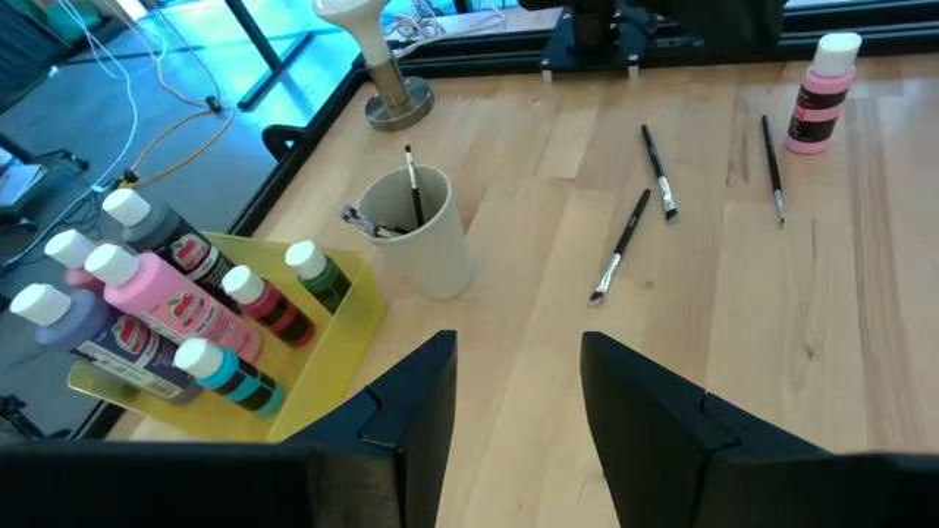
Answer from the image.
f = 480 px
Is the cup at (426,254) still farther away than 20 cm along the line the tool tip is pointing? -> yes
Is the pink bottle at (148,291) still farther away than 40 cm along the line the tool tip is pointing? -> no
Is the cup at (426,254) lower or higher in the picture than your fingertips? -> higher
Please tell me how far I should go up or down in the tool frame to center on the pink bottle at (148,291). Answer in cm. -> down: 8.7 cm
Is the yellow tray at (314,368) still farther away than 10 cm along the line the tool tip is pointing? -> yes
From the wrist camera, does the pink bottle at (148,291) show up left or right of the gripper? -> left
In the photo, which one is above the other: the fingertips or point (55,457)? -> the fingertips
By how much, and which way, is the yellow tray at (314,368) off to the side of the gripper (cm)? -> left: 13.5 cm
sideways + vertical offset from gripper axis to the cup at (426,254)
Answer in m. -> left: 0.049 m and down: 0.064 m
